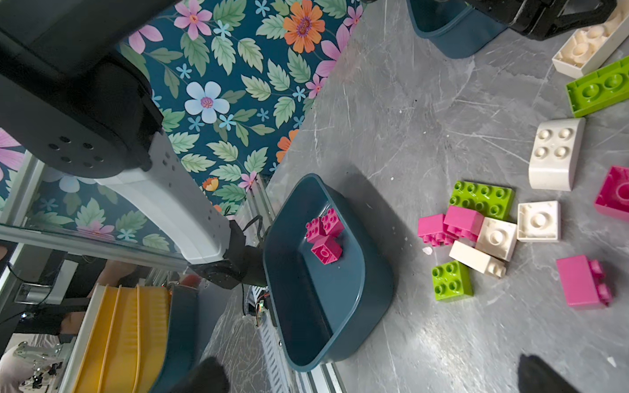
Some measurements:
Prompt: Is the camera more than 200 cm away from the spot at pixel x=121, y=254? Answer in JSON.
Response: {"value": false}

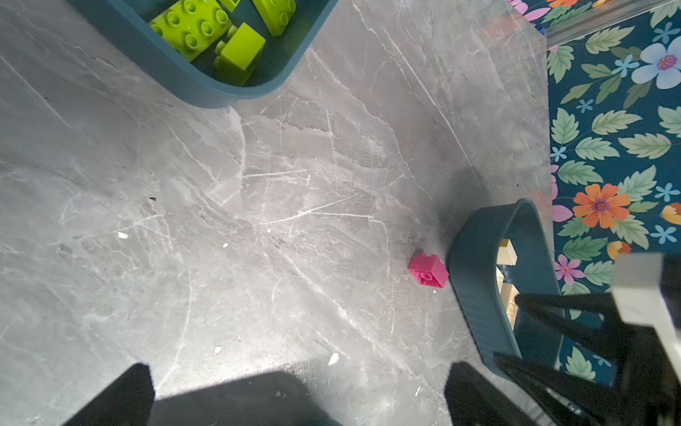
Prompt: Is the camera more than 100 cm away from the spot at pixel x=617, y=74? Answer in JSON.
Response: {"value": false}

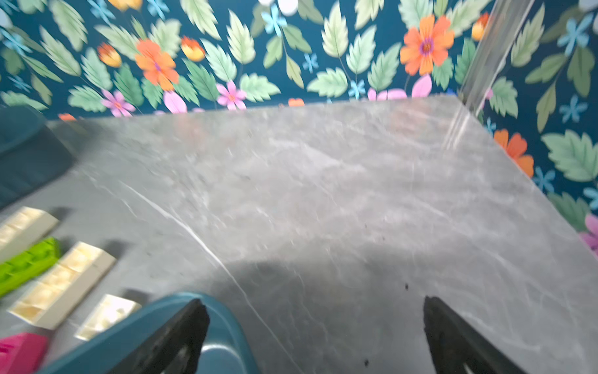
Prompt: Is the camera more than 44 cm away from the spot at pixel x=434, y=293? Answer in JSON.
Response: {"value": false}

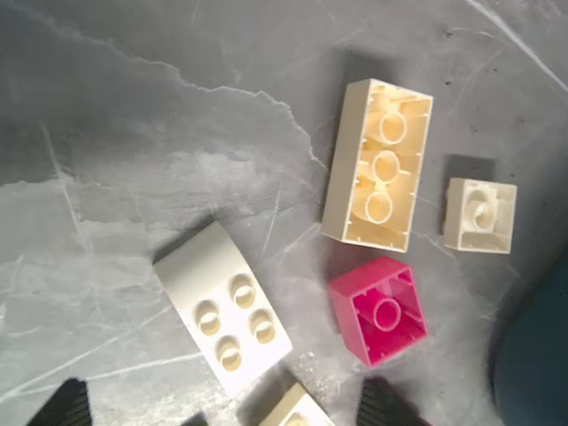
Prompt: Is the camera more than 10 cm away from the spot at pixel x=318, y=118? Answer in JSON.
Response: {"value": true}

